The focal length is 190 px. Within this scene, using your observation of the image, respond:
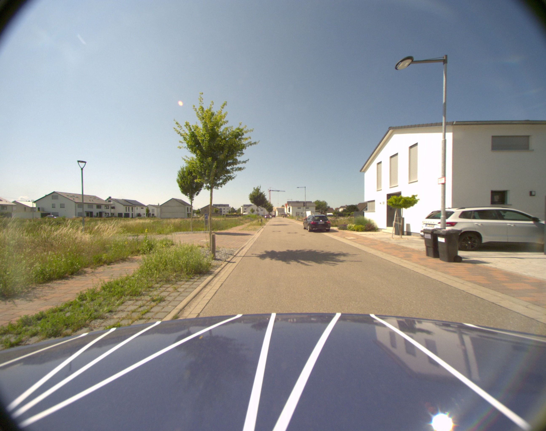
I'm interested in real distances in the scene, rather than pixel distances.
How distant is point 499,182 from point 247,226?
21026 mm

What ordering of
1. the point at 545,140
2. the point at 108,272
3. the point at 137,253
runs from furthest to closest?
the point at 545,140
the point at 137,253
the point at 108,272

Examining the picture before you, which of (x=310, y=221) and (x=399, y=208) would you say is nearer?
(x=399, y=208)

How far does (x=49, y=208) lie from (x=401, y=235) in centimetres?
9840

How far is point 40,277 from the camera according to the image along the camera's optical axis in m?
4.25

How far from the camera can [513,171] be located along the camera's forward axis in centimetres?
910

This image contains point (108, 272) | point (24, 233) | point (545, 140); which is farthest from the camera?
point (24, 233)

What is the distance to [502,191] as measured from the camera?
29.8ft

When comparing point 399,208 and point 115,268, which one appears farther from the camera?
point 399,208

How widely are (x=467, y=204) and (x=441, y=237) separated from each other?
5715 millimetres

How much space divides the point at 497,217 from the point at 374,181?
10.1 metres

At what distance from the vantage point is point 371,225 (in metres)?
15.3

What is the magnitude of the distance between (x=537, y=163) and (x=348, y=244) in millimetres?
9533

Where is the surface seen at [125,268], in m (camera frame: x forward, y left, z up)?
(5.78, 4.49, -1.54)

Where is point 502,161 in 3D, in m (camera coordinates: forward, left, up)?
(9.08, -10.81, 2.66)

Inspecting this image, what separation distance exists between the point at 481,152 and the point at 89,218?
79.3m

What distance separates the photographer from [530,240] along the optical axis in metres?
6.60

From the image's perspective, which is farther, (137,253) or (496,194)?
(496,194)

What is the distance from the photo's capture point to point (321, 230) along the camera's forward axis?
607 inches

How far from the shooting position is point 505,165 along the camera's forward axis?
9.08 m

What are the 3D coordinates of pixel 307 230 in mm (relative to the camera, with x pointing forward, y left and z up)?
(19009, -3313, -1255)

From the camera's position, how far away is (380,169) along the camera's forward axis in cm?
1571

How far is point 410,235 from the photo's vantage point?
12.1 metres
